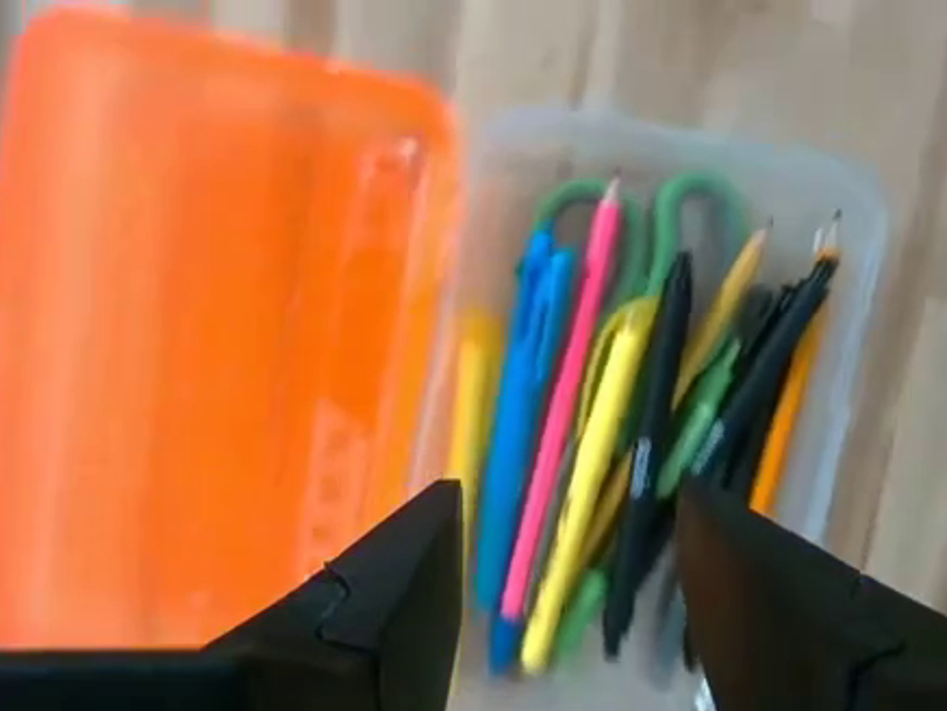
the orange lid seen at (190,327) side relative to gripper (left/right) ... left
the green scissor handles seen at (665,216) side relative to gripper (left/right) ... right
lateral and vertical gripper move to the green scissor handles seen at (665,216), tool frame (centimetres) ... right 4.0 / up 3.2
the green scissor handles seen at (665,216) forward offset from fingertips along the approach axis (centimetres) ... 14.9
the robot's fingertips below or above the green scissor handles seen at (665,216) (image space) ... below
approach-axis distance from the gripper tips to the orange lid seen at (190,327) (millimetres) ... 147
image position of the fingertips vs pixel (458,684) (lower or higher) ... higher
